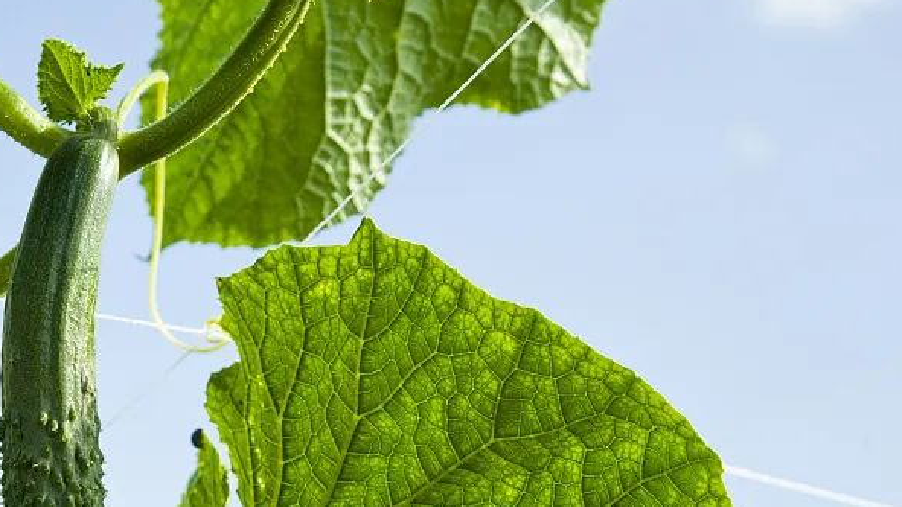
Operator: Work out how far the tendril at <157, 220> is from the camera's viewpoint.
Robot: That's 0.722 m.
